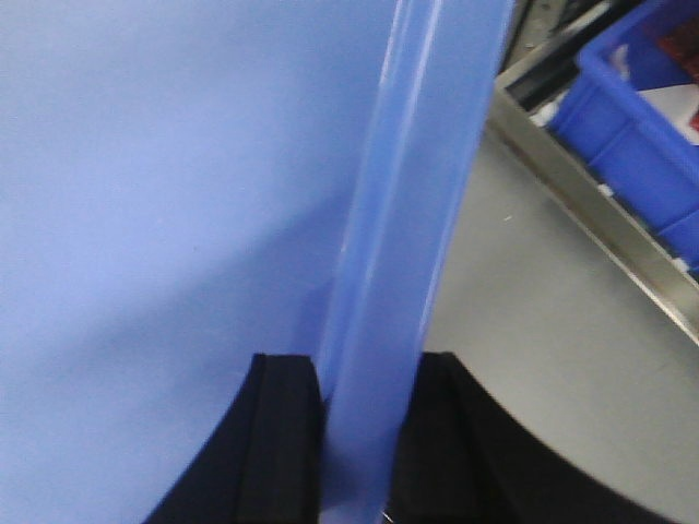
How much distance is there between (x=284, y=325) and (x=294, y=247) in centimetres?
2.8

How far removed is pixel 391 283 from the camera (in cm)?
10.2

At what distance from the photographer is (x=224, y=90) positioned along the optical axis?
8.65 inches

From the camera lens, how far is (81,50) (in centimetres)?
23.1

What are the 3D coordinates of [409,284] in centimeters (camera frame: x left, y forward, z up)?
(-1.2, 10.3, -0.8)

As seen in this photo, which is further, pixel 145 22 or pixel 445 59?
pixel 145 22

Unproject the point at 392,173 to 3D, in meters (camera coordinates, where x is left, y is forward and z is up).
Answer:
(-0.009, 0.105, 0.014)

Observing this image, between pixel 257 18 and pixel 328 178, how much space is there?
0.078 metres

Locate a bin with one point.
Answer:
(644, 109)

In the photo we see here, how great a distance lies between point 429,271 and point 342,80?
118mm

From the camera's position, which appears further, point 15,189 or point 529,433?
point 15,189

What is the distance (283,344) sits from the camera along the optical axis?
0.192 m

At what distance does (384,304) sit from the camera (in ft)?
0.332

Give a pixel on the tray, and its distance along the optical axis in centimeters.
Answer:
[163, 218], 20.9 centimeters

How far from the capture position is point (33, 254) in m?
0.221

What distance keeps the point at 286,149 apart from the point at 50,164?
0.102m

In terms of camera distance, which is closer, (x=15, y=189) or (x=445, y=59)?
(x=445, y=59)

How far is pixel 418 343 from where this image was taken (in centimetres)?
10.1

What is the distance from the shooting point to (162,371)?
201mm
